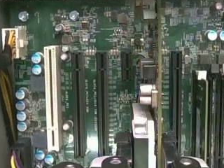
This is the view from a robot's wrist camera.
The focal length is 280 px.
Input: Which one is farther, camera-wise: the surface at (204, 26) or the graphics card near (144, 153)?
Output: The surface at (204, 26).
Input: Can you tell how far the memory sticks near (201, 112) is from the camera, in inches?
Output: 9.2 inches.
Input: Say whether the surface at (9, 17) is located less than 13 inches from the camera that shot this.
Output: Yes.
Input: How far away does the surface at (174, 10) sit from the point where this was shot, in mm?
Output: 222 millimetres.
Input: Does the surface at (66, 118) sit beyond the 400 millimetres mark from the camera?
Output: No.
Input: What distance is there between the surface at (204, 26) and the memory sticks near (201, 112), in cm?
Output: 7.3 centimetres.
